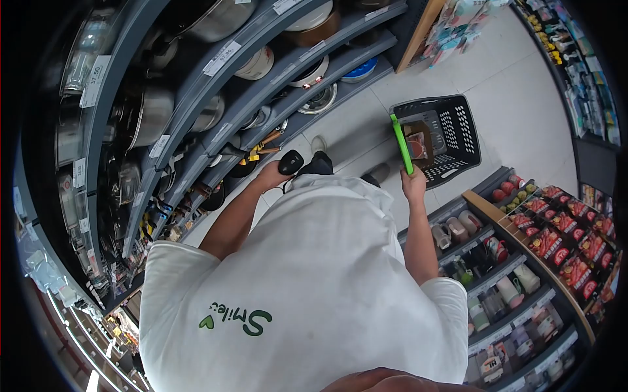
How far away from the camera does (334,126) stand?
131.4 cm

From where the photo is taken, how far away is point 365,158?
1.35 meters

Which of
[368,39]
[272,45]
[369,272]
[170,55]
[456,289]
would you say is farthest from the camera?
[368,39]

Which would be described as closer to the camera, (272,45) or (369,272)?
(369,272)

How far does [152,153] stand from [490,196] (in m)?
1.81

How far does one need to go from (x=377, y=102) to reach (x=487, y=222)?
40.99 inches

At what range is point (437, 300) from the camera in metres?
0.26

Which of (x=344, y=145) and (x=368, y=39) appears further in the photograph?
(x=344, y=145)

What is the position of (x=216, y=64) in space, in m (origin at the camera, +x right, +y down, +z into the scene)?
(-0.235, -0.297, 0.330)

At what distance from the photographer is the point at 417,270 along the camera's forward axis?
0.43 metres

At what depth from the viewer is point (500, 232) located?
75.2 cm

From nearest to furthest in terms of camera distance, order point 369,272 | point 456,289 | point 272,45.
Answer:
point 369,272, point 456,289, point 272,45

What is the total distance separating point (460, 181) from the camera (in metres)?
1.28

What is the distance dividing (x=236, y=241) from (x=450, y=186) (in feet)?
4.92

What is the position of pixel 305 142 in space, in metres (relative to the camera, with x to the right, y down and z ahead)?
(-0.121, -0.392, 1.408)

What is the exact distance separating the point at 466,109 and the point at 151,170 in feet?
4.39

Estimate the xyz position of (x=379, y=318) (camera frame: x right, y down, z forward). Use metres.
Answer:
(0.064, 0.137, 0.190)

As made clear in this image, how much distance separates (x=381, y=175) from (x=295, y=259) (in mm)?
1139

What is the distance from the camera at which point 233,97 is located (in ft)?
2.09

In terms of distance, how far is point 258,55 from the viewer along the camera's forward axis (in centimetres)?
48.2

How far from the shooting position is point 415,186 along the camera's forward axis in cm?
54.1

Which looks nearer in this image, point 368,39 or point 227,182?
point 368,39

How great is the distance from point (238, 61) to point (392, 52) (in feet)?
3.19
